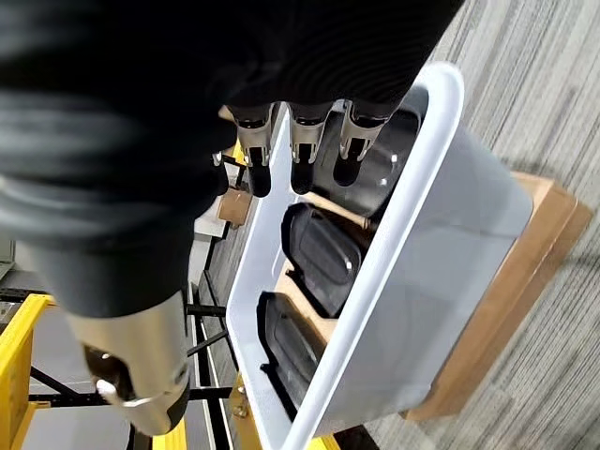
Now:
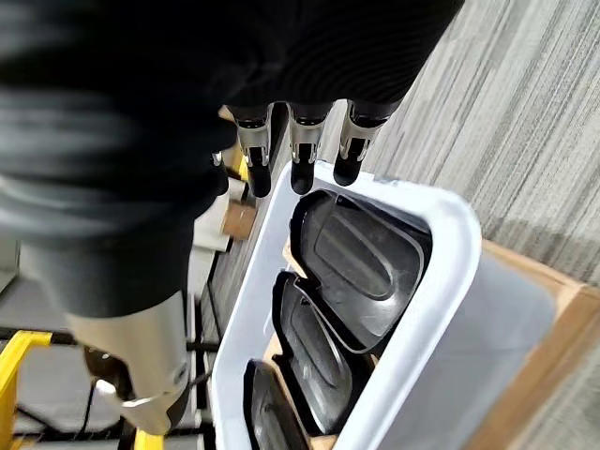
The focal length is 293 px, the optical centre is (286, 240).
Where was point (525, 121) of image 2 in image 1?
[502, 71]
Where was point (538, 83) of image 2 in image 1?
[512, 35]
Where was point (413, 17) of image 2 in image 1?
on the gripper
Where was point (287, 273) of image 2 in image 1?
[295, 206]
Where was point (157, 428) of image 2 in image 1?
on the gripper
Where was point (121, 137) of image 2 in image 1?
on the gripper
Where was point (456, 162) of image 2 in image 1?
hidden
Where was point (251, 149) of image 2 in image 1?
on the gripper
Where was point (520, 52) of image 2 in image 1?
[495, 10]
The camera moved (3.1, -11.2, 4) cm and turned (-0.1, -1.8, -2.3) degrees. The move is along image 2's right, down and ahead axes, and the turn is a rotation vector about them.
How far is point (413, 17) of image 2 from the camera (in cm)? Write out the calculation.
In image 1: it moves with the camera, so can't triangulate
Depth by eye: about 6.3 cm
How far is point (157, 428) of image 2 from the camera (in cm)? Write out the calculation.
In image 1: it moves with the camera, so can't triangulate
Depth by eye: about 8.5 cm
